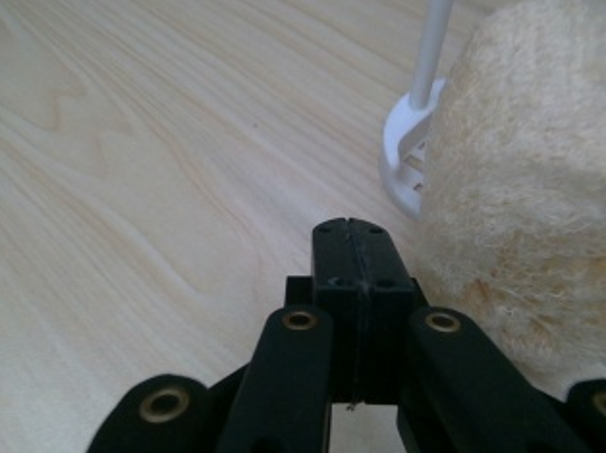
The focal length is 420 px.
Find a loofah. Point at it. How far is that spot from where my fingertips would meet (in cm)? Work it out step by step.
Where the fingertips would meet: pixel (337, 245), depth ≈ 11.2 cm
Loofah: pixel (514, 259), depth ≈ 10.2 cm
Forward = object depth - fingertip depth = 10.2 - 11.2 = -1.0 cm
Right of the fingertips ≈ 4.2 cm
Down from the fingertips ≈ 0.3 cm
Distance = √(forward² + right² + down²) = √((-1.0)² + 4.2² + 0.3²) = 4.3 cm
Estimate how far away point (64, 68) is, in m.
0.215
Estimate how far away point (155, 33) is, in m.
0.223
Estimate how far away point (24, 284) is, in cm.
15.4
